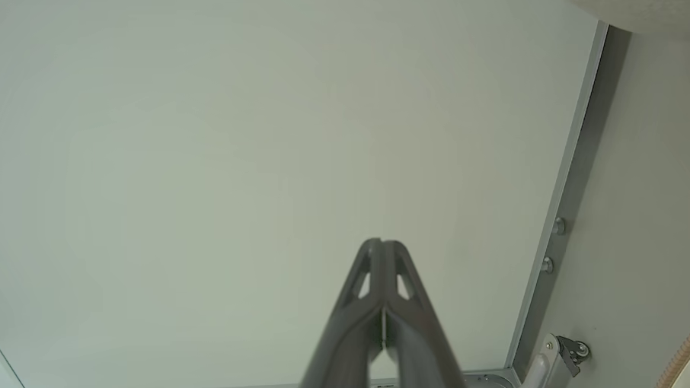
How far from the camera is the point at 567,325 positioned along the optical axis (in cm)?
76.4

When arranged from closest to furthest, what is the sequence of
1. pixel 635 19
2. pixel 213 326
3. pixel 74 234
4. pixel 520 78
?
pixel 635 19
pixel 520 78
pixel 74 234
pixel 213 326

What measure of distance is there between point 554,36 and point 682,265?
1.311ft

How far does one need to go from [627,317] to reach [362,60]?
62.5cm

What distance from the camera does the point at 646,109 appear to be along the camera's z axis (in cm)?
57.1

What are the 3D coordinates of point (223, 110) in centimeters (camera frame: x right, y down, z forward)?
(-19.4, -13.3, 62.3)

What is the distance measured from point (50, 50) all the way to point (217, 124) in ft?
0.821

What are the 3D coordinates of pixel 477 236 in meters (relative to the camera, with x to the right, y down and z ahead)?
(0.268, 0.088, 0.738)

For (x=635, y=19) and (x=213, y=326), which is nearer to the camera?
(x=635, y=19)

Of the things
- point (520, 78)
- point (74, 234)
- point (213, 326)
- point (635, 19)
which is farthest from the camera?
point (213, 326)

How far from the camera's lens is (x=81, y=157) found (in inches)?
25.01

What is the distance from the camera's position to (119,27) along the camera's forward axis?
1.860 feet

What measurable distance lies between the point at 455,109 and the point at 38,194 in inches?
28.50

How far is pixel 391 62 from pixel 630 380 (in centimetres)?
67.4

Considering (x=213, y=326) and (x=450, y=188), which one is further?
(x=213, y=326)

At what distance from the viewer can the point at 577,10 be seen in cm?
57.1

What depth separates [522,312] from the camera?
32.54 inches

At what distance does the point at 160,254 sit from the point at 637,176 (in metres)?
0.852

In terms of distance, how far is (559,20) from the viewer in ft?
1.902

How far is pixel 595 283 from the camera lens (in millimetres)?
679

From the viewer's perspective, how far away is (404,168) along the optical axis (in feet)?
2.219

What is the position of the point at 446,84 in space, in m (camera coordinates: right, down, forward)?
(0.168, -0.179, 0.619)
